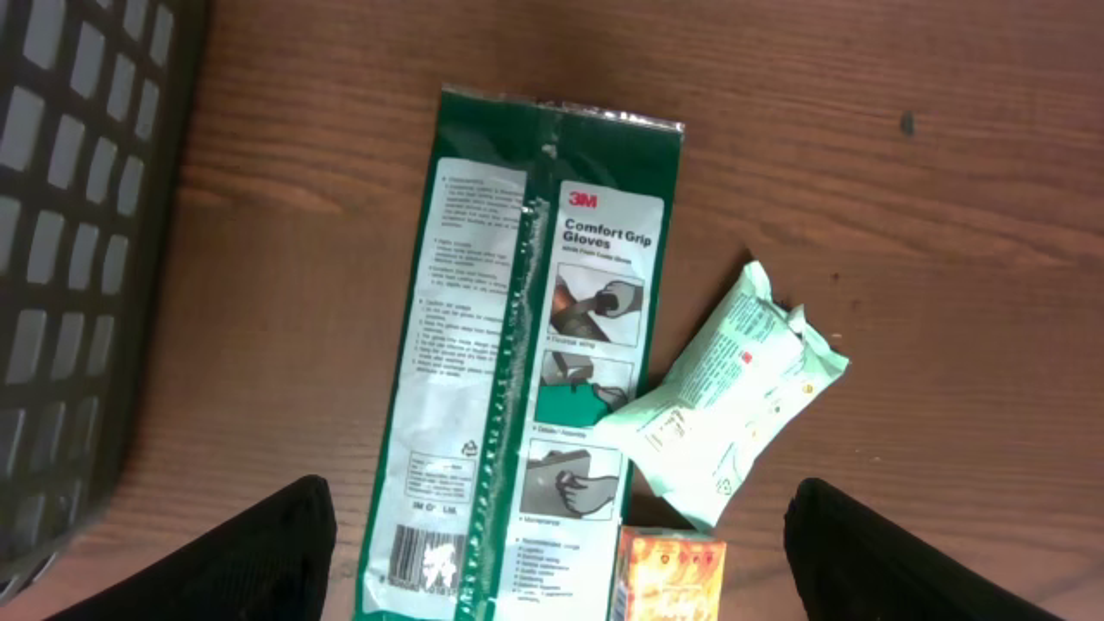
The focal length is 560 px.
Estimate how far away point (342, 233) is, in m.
0.302
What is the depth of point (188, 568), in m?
0.067
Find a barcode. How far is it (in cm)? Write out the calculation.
Pixel: (423, 570)
Edges: (392, 555), (457, 566)
Size in pixels = √((457 - 392)² + (566 - 555)²) = 66 px
Actual size ≈ 3.3 cm
Depth = focal length · actual size / size in pixels = 560 · 3.3 / 66 = 28.0 cm
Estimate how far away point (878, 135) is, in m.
0.339
